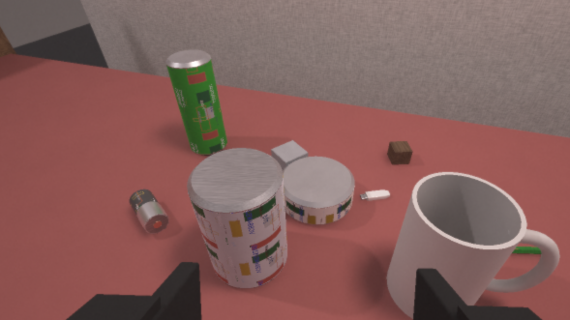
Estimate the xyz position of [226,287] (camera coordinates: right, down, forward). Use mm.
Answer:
(-53, 118, 282)

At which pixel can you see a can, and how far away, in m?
(317, 189), 0.327 m

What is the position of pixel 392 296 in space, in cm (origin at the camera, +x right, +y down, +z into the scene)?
(9.4, 12.0, 26.5)

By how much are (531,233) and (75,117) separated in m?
0.640

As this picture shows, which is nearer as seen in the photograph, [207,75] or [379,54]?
[207,75]

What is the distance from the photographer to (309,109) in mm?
533

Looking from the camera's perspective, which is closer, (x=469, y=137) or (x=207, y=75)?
(x=207, y=75)

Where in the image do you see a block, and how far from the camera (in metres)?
(288, 154), 0.380 metres

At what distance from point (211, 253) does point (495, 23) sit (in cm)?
69.6

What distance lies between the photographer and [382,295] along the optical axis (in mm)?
269

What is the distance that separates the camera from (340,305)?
26.3 cm

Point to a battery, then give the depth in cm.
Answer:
(149, 211), 32.6 cm

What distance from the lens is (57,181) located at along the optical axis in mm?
411

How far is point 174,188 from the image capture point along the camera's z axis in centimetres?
39.1

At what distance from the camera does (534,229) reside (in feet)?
1.036

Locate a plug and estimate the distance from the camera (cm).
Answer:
(375, 195), 35.7 cm

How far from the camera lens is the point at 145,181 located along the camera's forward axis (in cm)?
40.3

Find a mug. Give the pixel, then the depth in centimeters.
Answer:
(467, 221), 24.8 centimeters

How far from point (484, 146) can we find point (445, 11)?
354mm

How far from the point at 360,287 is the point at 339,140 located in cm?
23.3

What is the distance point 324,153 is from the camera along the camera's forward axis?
435 millimetres

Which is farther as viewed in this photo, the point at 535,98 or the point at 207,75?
the point at 535,98
